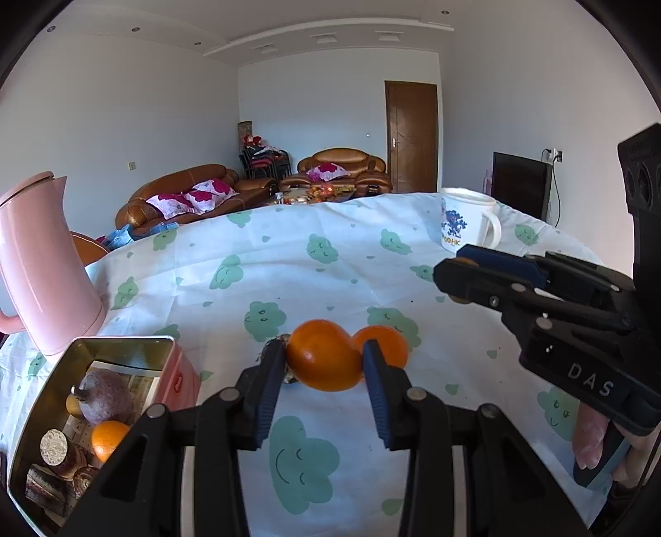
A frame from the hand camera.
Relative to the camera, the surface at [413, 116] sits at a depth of 3.32 m.
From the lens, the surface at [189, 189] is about 2.50 m away.
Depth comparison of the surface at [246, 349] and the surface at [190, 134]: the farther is the surface at [190, 134].
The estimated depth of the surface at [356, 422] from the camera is 0.15 m.
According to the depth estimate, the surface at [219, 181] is 2.84 m from the camera.
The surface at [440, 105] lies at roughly 3.10 m from the camera.
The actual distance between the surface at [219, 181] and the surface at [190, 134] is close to 0.97 m.
